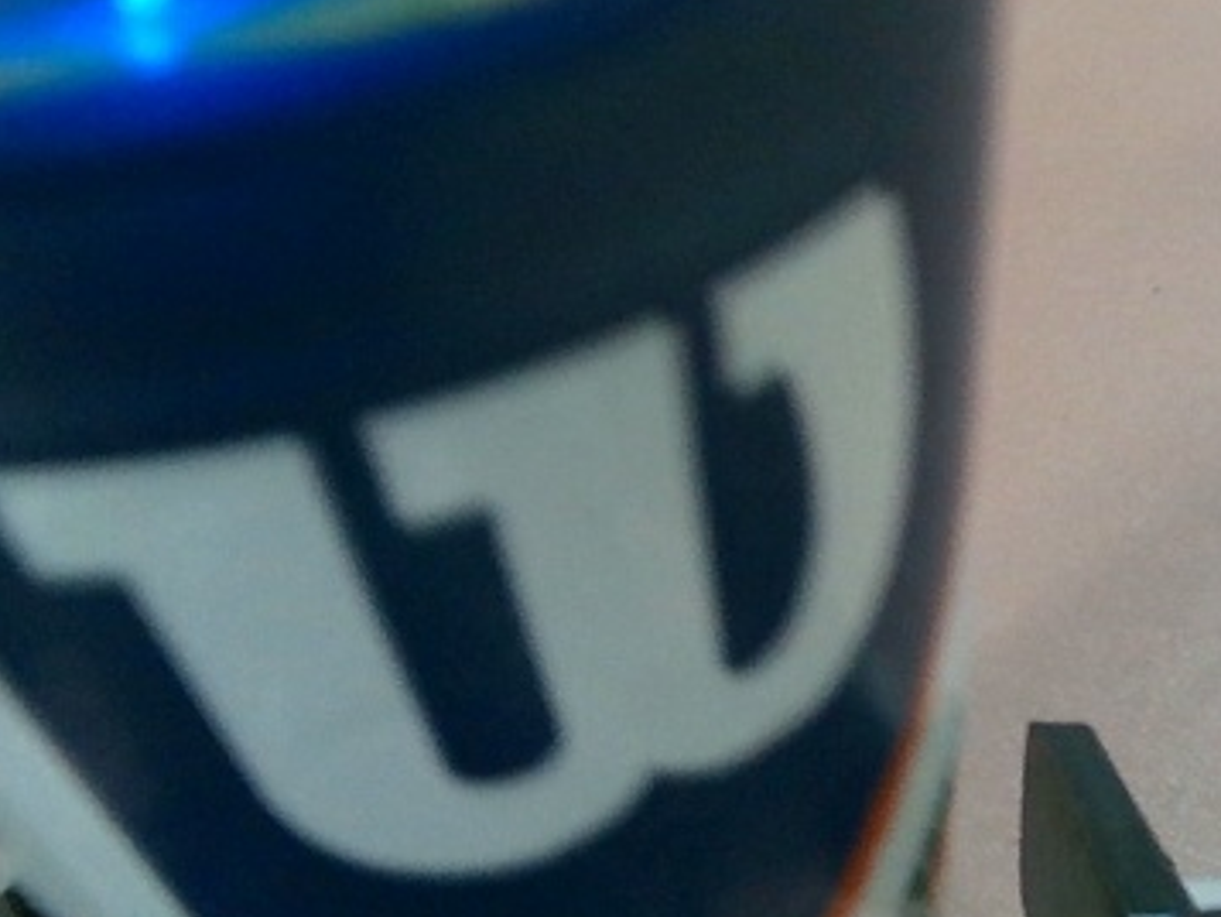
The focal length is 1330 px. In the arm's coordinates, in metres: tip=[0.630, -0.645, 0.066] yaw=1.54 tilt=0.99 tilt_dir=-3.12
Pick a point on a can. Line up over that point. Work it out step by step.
Can: at (309, 333)
Going straight down, the gripper lands at: (635, 800)
Error right in the image ≈ -0.020 m
Error up in the image ≈ 0.003 m
Image right, in the arm's axes = (cos(yaw), sin(yaw)) = (cos(1.54), sin(1.54)) = (0.031, 1.000)
Image up, in the arm's axes = (-sin(yaw), cos(yaw)) = (-1.000, 0.031)
Move = error right × image right + error up × image up = -0.020 × (0.031, 1.000) + 0.003 × (-1.000, 0.031) = (-0.004, -0.020) m
Goal = tip + move = (0.630, -0.645) + (-0.004, -0.020) = (0.626, -0.665) m
Distance to move = √((-0.004)² + (-0.020)²) = 0.02040 m
Lined up before moving (within 0.02 m)? 0.02040 ≥ 0.02, so no
